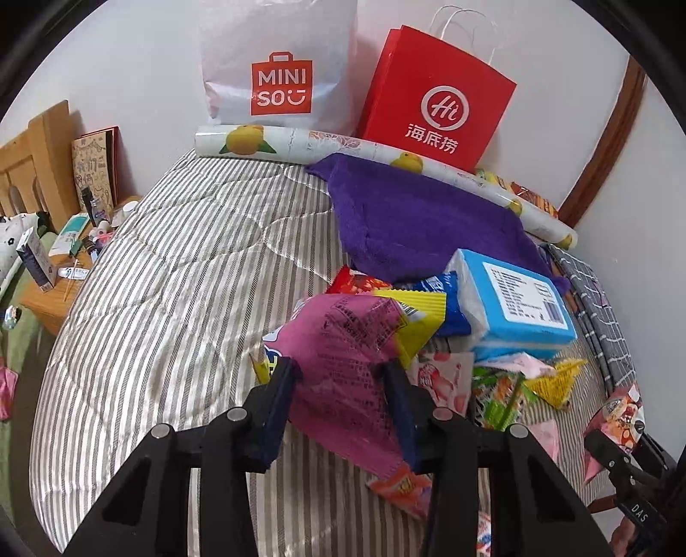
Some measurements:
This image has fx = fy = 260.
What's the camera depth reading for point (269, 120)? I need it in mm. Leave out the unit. 314
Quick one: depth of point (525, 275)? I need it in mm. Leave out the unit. 226
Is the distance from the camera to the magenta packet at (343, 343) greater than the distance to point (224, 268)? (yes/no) no
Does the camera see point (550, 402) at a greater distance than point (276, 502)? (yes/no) yes
